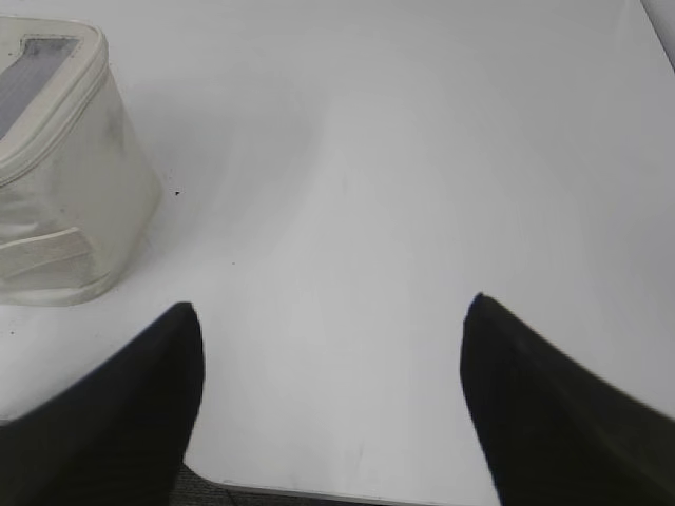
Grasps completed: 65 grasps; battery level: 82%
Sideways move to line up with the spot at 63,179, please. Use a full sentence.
The lateral shift required before the jaws line up with the spot at 63,179 is 15.0 cm left.
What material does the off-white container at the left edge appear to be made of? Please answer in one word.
Plastic
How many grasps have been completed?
A total of 65 grasps have been completed.
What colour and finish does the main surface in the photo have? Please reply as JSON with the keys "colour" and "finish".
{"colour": "white", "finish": "smooth"}
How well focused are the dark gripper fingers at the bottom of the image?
Blurred and out of focus.
